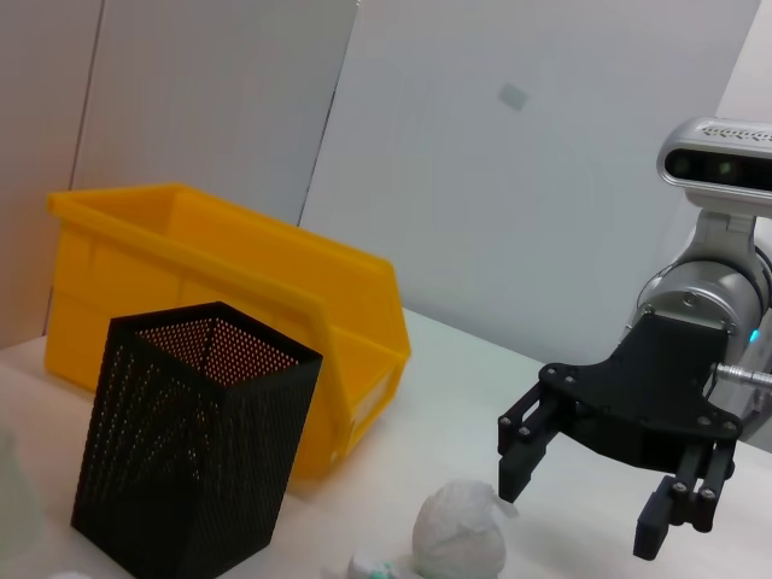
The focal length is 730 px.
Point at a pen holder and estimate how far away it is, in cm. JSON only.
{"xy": [194, 452], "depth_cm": 30.8}
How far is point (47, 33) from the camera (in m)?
0.44
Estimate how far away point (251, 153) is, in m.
0.72
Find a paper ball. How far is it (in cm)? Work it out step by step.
Pixel: (458, 531)
Edges: (415, 521), (504, 541)
Span in the image = √((504 - 415)² + (541 - 521)²) = 91 px
Physical span ≈ 4.7 cm
Depth = focal length × physical span / span in the image = 730 × 4.7 / 91 = 37.7 cm
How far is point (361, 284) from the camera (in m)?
0.53
